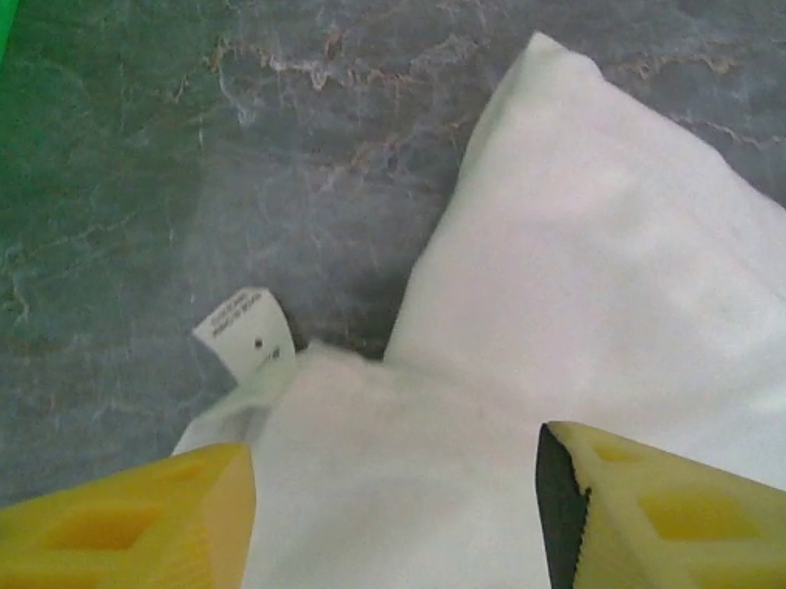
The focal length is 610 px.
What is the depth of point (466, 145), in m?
0.186
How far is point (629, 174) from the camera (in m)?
0.147
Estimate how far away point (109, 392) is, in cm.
17.6
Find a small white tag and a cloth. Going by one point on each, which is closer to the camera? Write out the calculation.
Small white tag: pixel (246, 330), depth ~ 17.7 cm
Cloth: pixel (605, 282), depth ~ 14.9 cm
Comparison: 14.9 < 17.7
Closer: cloth
